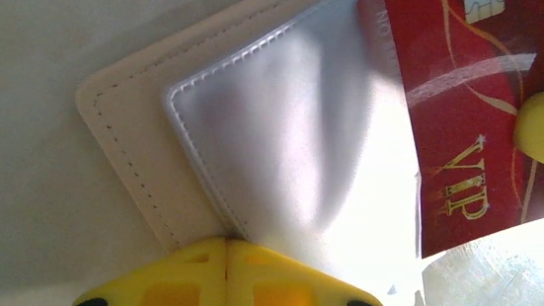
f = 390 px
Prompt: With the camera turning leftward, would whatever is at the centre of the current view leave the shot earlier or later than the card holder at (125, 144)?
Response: Earlier.

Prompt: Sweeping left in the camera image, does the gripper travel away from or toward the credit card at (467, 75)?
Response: Away from.

